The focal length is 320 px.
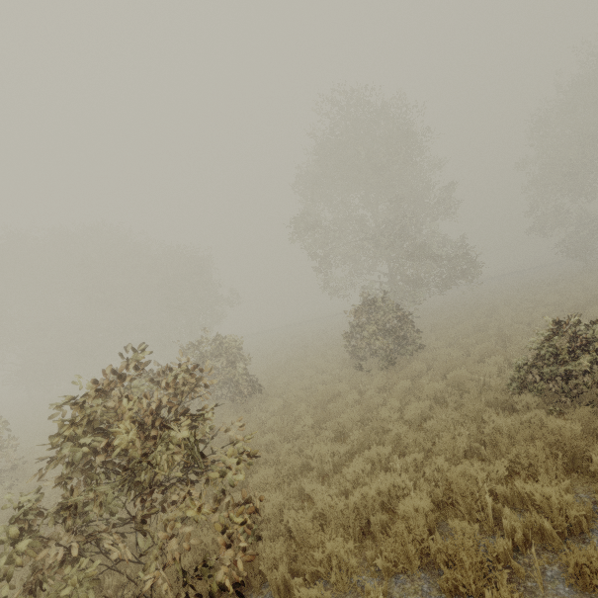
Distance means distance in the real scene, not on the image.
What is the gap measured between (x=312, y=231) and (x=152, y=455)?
21.0 metres

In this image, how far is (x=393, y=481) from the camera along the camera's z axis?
611cm

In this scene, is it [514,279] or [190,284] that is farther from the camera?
[514,279]

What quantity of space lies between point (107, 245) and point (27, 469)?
2845 cm

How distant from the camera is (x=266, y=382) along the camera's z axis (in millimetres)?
16049

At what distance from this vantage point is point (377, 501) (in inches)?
208

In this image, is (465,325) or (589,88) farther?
(589,88)

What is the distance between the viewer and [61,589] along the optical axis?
4246 millimetres

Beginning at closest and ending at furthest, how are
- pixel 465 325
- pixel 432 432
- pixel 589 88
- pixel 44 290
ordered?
pixel 432 432, pixel 465 325, pixel 589 88, pixel 44 290

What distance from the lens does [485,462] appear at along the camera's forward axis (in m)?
6.33

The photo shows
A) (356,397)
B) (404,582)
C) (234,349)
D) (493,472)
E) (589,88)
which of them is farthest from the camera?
(589,88)

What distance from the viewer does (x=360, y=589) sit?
4.01 m

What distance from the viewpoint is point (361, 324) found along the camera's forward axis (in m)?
13.7

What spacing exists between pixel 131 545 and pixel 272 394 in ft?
24.8

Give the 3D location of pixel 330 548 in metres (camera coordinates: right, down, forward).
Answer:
(0.43, 3.38, 4.24)

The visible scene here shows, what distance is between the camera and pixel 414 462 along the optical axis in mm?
6689

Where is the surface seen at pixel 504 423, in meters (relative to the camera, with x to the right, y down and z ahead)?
(4.30, 2.61, 6.51)

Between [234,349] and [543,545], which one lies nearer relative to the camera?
[543,545]

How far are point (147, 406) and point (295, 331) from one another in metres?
33.1

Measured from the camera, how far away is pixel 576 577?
11.8 feet

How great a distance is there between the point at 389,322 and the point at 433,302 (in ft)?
74.5

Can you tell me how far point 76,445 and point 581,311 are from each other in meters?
17.9
